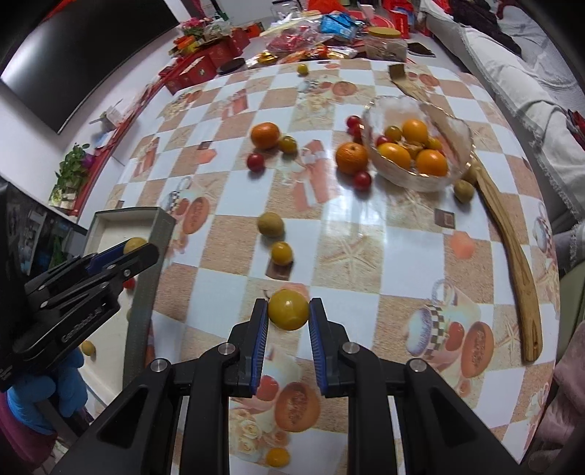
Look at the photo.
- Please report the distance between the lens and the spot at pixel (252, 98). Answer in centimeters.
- I'd say 33.9 cm.
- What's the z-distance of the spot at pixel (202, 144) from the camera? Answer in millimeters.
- It's 324 mm away.
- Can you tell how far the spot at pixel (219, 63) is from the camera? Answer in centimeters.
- About 160.7 cm from the camera.
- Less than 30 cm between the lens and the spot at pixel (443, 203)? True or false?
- True.
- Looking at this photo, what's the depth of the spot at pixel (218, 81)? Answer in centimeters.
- 41.5 cm.
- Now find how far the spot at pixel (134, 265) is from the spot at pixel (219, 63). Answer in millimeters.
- roughly 2450 mm
